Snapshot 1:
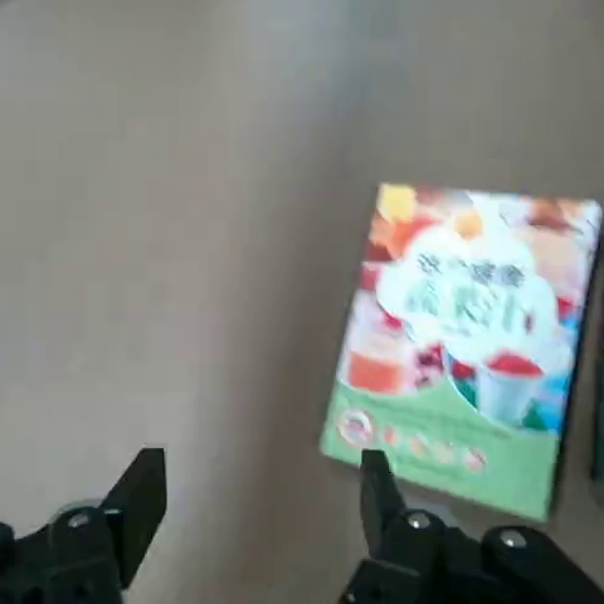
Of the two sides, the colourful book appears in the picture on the right.
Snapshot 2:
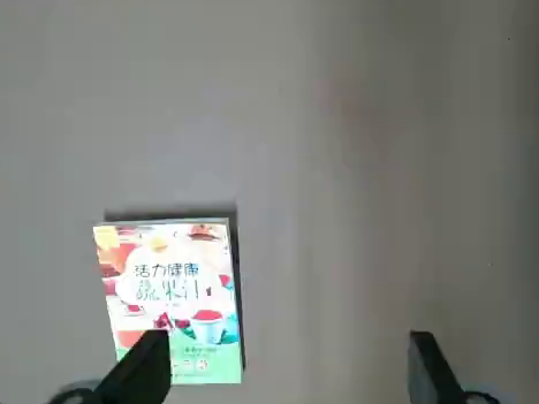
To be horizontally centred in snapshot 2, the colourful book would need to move right.
